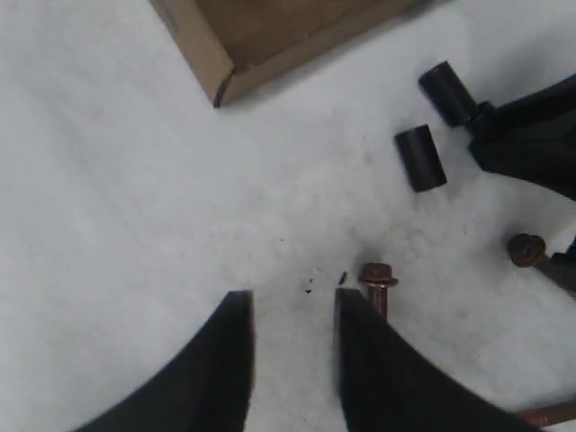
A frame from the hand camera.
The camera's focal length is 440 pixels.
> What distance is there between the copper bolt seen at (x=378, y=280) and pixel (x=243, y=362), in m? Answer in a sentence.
The copper bolt seen at (x=378, y=280) and pixel (x=243, y=362) sit about 0.135 metres from each other.
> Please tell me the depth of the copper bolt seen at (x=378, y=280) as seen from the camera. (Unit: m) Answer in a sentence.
The copper bolt seen at (x=378, y=280) has a depth from the camera of 0.220 metres.
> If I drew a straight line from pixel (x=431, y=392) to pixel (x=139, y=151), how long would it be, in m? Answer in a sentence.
The direct distance between pixel (x=431, y=392) and pixel (x=139, y=151) works out to 0.176 metres.
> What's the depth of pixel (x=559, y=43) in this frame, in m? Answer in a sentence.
The camera sees pixel (x=559, y=43) at a depth of 0.289 metres.
